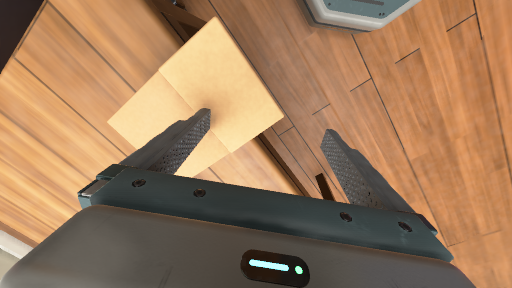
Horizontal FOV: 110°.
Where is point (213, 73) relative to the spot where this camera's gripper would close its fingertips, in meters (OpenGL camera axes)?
(-0.056, 0.055, 0.019)

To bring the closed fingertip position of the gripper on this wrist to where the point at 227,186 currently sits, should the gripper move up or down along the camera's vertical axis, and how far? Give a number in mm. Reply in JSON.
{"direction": "down", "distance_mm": 35}

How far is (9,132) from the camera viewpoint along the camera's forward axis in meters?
0.356

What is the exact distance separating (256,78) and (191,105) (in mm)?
77

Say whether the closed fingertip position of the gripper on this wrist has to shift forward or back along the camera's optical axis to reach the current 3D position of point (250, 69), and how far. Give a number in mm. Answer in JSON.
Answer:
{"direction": "back", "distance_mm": 20}

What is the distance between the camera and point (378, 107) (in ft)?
3.449

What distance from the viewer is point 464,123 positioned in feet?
3.479

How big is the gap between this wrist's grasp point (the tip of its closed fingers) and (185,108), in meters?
0.095

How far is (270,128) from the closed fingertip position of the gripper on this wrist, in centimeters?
95.0

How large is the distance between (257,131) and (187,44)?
11.3 centimetres

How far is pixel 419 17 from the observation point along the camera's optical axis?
2.814ft

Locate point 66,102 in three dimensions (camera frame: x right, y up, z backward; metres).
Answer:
(-0.333, 0.073, -0.321)

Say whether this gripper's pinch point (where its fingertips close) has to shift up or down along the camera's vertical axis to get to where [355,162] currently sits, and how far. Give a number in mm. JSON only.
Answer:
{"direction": "down", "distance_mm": 32}

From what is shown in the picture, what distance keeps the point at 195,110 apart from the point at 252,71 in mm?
75

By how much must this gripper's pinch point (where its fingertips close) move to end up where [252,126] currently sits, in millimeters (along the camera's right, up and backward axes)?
(-16, 3, -4)

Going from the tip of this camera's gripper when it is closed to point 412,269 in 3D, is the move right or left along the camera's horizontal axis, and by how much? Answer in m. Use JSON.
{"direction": "right", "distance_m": 0.036}

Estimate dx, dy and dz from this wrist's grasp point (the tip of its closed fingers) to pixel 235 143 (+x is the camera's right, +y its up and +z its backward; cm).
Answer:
(-3.7, -1.7, -1.2)

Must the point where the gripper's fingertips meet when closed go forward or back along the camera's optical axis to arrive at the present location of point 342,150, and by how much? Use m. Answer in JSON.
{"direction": "back", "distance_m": 0.050}

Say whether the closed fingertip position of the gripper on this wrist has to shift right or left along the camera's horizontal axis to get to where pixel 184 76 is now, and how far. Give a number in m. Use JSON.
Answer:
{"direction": "left", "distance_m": 0.086}

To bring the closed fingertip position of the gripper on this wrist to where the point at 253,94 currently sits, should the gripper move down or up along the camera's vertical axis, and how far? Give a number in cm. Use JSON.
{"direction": "up", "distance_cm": 3.6}
